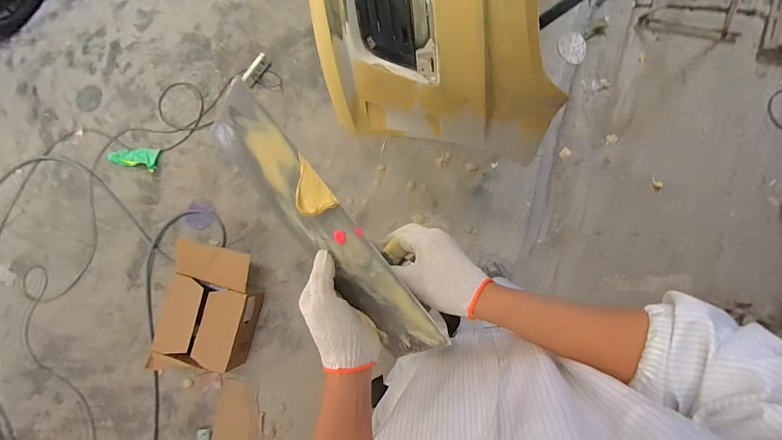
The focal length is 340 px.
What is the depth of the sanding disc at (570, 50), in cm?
154.3
